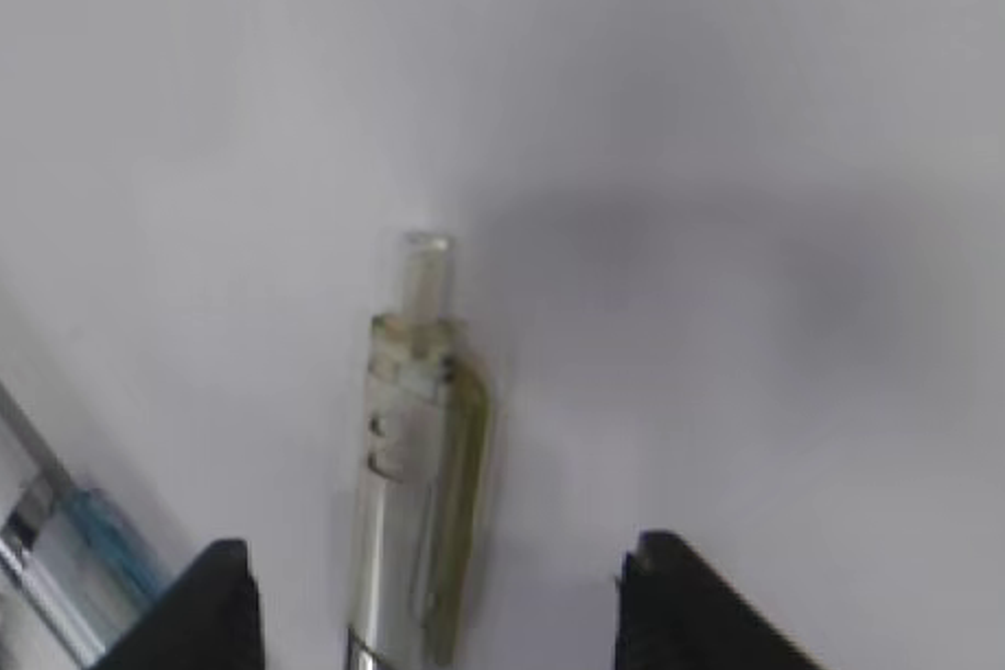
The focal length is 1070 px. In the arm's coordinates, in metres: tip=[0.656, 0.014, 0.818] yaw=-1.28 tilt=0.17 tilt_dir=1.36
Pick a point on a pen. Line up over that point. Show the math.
Pen: pixel (425, 393)
Going straight down, the gripper lands at: (453, 477)
Error right in the image: about -0.004 m
Error up in the image: about 0.012 m
Image right, in the arm's axes = (cos(yaw), sin(yaw)) = (cos(-1.28), sin(-1.28)) = (0.287, -0.958)
Image up, in the arm's axes = (-sin(yaw), cos(yaw)) = (0.958, 0.287)
Move = error right * image right + error up * image up = -0.004 * (0.287, -0.958) + 0.012 * (0.958, 0.287) = (0.010, 0.007) m
Goal = tip + move = (0.656, 0.014) + (0.010, 0.007) = (0.666, 0.021) m
Distance to move = sqrt(0.010^2 + 0.007^2) = 0.012 m
Lined up to begin with (within 0.02 m)? 0.012 < 0.02, so yes
